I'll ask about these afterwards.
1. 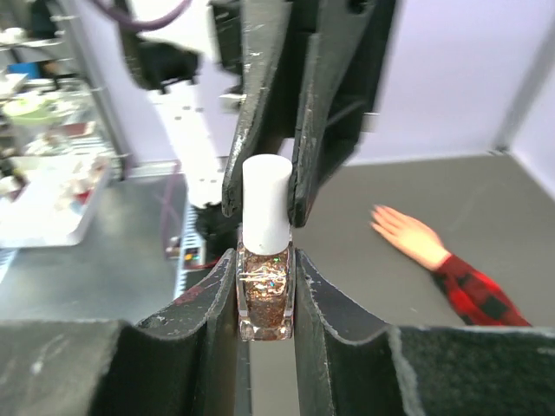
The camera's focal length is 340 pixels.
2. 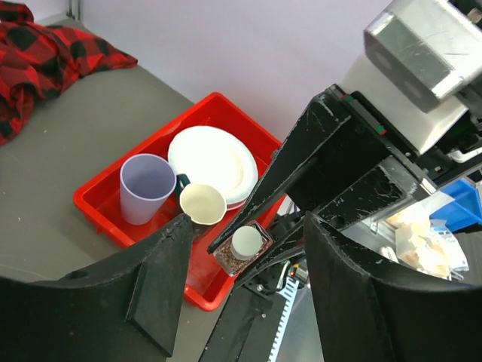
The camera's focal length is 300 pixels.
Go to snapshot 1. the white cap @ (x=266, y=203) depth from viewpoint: 4 inches
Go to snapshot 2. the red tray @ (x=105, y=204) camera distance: 21 inches
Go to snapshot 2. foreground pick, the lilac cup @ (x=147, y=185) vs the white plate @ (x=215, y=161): the lilac cup
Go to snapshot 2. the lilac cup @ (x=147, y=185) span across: 3 inches
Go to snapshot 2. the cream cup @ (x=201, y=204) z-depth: 20 inches
